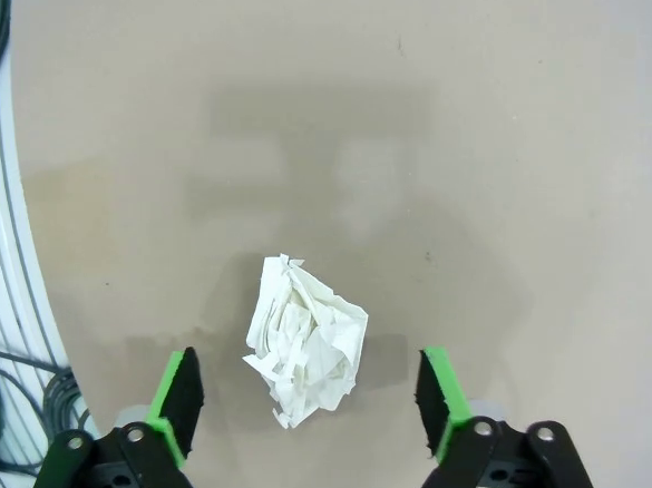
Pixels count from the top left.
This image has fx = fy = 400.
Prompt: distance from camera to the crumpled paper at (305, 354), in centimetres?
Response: 13.1

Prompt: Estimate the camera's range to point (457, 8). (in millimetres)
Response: 124

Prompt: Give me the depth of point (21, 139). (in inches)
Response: 5.1

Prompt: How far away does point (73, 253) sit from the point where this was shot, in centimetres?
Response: 14.0

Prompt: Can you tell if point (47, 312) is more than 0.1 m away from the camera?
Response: yes

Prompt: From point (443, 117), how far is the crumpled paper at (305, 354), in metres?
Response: 0.094

